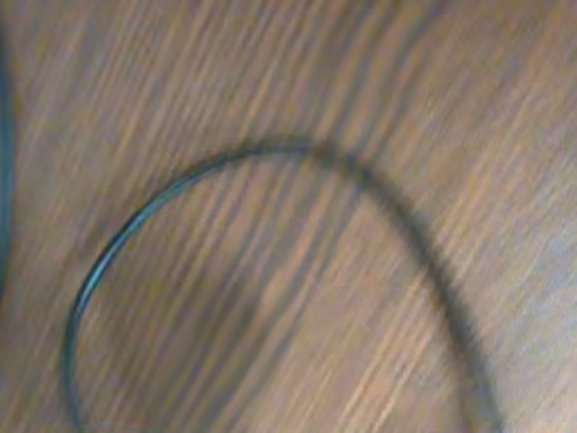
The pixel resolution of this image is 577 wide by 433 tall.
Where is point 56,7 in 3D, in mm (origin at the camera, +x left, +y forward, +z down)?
(68, 206, -61)

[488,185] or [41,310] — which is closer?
[488,185]

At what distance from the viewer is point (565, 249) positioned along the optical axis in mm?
180

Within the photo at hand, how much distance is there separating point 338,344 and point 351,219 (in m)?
0.035

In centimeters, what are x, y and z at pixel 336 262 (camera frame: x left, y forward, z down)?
(-1.3, 19.1, 1.3)

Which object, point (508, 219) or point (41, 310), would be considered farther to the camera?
point (41, 310)

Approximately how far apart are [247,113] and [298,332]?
63 mm

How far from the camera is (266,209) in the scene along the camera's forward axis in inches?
7.66

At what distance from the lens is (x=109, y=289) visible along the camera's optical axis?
0.668 ft

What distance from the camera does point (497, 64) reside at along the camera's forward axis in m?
0.183

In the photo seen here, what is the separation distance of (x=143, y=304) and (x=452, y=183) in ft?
0.311

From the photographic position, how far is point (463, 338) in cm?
18.5

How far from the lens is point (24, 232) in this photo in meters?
0.209

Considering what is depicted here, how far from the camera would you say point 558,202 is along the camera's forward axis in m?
0.180

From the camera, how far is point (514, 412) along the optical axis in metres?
0.182

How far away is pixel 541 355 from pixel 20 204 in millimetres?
157

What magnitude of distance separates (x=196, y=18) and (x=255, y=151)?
0.136ft

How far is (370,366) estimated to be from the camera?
189 mm

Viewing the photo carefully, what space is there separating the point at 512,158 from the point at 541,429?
2.87 inches

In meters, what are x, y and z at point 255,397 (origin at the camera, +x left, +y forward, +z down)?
(0.010, 0.196, 0.052)
